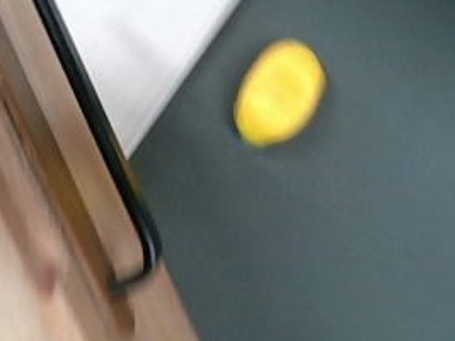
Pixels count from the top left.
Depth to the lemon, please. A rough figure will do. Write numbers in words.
Fifty centimetres

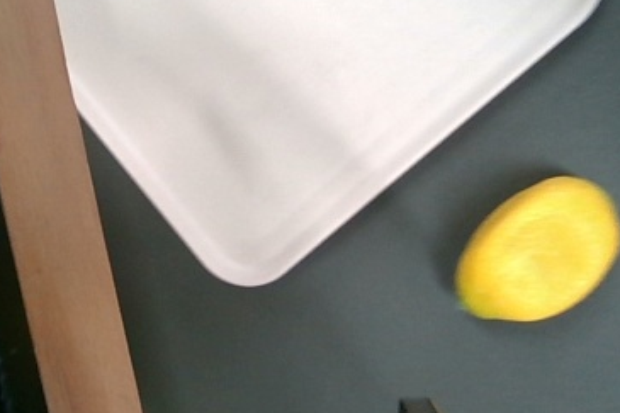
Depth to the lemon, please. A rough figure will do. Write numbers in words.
Thirty-two centimetres

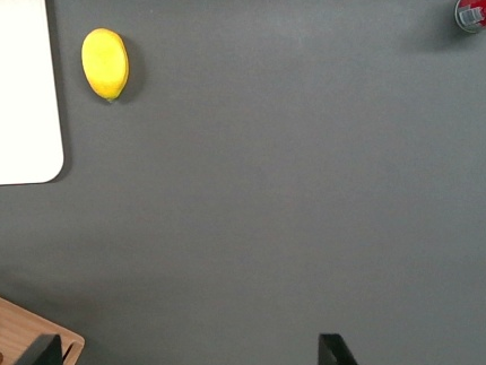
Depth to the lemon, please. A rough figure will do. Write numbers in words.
Fifty-three centimetres

